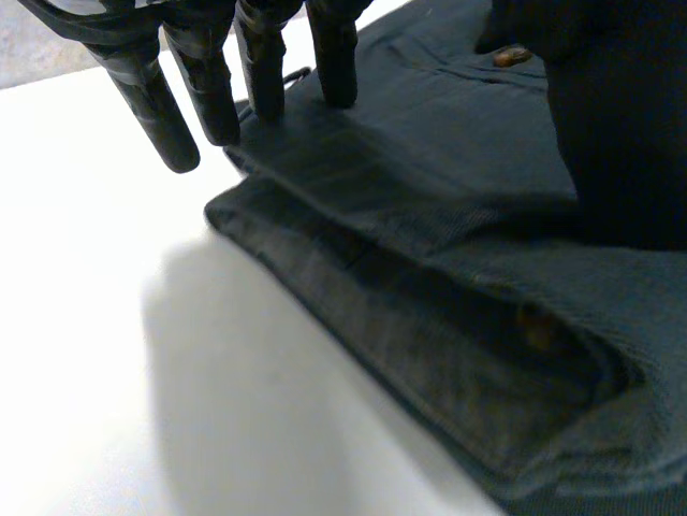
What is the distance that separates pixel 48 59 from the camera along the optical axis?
1.703ft
